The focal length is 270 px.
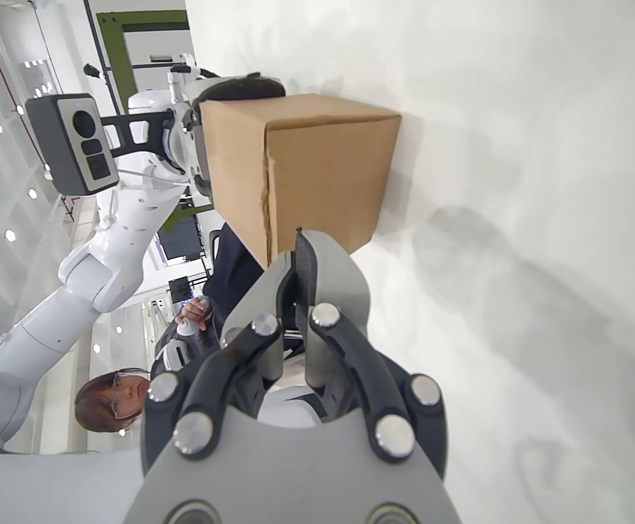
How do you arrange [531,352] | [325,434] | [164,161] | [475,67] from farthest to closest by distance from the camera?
[164,161]
[531,352]
[475,67]
[325,434]

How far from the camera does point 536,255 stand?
0.10 metres

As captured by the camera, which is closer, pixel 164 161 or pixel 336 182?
pixel 336 182

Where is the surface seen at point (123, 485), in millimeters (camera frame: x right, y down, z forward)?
(-251, 291, 323)

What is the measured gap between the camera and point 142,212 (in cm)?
33.2

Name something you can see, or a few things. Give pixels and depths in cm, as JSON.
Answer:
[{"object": "carton", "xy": [297, 161], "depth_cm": 11.2}]

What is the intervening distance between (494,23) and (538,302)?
105 millimetres

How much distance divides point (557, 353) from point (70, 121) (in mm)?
281

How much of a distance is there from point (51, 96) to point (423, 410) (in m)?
0.23

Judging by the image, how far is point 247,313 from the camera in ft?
0.30

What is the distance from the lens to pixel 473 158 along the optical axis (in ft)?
0.36

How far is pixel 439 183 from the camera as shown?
0.13 metres

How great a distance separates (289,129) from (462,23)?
0.08 metres

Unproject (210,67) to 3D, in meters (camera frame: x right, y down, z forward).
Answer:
(-0.169, -0.305, 0.382)

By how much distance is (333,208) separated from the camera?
0.14 metres

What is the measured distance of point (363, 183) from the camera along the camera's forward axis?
0.15 metres

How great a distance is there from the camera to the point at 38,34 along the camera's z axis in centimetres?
357.5

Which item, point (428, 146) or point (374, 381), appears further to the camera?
point (428, 146)
